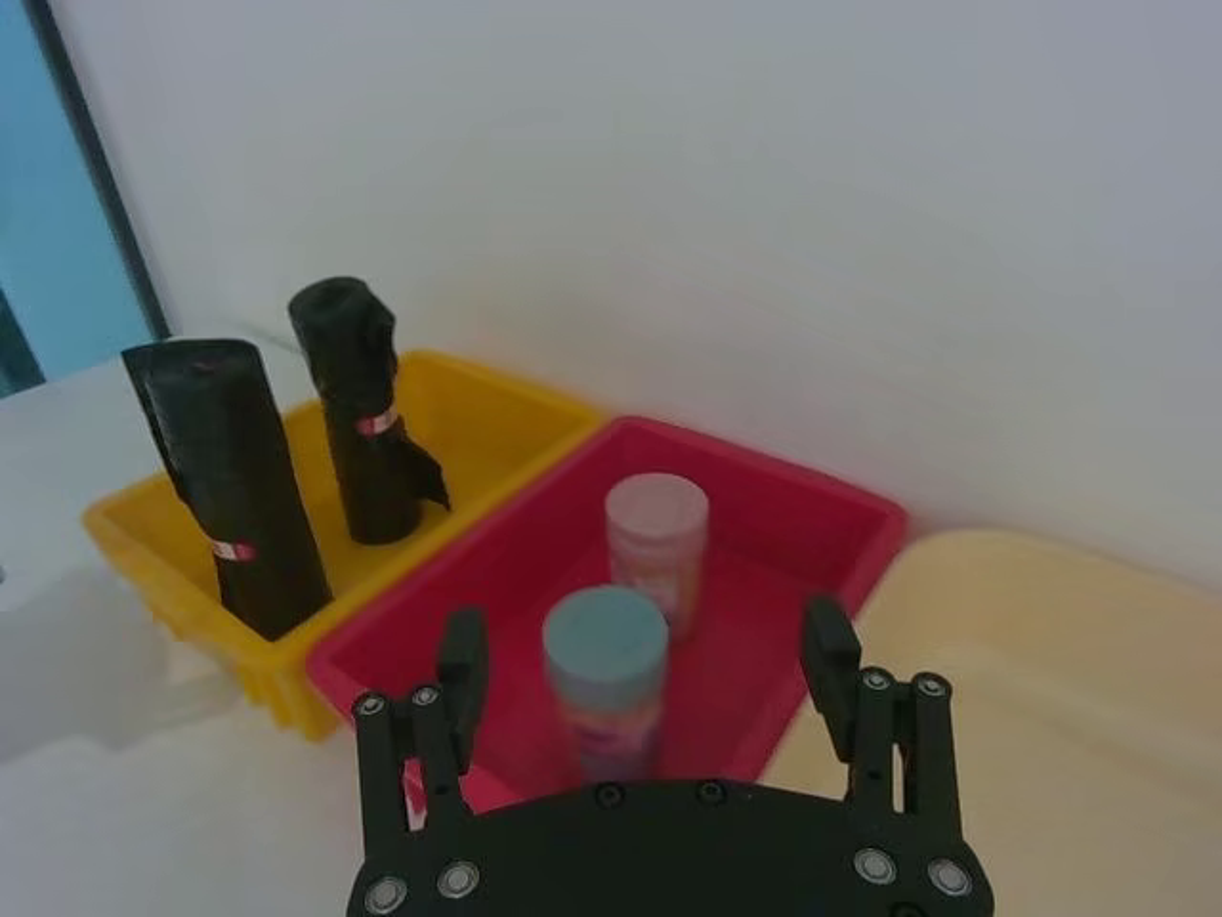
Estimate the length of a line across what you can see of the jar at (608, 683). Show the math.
Real span ≈ 4.3 cm
Endpoints: (552, 683), (663, 683)
Span in pixels = 663 - 552 = 111 px
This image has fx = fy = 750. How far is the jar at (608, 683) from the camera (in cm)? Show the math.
Depth = focal length · real span / span in pixels = 750 · 4.3 / 111 = 29.1 cm
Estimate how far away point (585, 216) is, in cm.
43.3
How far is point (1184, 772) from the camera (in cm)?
32.9
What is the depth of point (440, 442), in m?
0.555
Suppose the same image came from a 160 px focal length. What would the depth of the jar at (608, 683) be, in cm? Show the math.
Depth = focal length · real span / span in pixels = 160 · 4.3 / 111 = 6.2 cm
